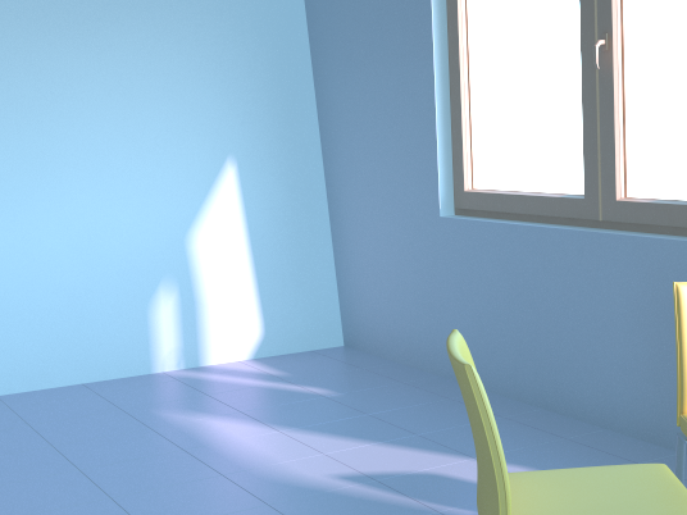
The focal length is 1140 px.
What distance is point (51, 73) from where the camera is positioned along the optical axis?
514 cm

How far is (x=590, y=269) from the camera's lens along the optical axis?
13.5 ft

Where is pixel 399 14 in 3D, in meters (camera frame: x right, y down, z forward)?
(0.25, -1.07, 5.03)

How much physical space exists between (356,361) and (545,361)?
48.9 inches

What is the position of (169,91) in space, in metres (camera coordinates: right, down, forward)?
(-0.83, -0.80, 5.41)

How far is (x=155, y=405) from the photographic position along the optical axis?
187 inches

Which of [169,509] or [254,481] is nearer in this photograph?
[169,509]

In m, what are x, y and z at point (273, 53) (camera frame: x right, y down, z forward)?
(-0.35, -1.03, 5.69)

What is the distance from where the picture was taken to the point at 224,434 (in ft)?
14.0

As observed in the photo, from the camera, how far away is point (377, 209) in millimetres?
5372

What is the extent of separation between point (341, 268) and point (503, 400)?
4.61 ft

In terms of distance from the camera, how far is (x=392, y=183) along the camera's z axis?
5230 millimetres

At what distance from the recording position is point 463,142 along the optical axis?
190 inches

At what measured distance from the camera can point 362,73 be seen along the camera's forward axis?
17.6 ft

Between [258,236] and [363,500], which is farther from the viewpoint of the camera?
[258,236]

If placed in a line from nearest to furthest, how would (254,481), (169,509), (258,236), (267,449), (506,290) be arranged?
(169,509) → (254,481) → (267,449) → (506,290) → (258,236)

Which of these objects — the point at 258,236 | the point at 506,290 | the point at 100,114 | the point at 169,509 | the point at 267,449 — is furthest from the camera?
the point at 258,236

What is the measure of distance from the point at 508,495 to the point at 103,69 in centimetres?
364

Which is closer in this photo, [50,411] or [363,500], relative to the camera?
[363,500]

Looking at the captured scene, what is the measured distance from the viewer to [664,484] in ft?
7.89

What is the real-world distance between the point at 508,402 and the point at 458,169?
101cm

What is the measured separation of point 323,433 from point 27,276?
1.68 m

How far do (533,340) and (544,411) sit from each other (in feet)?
0.91
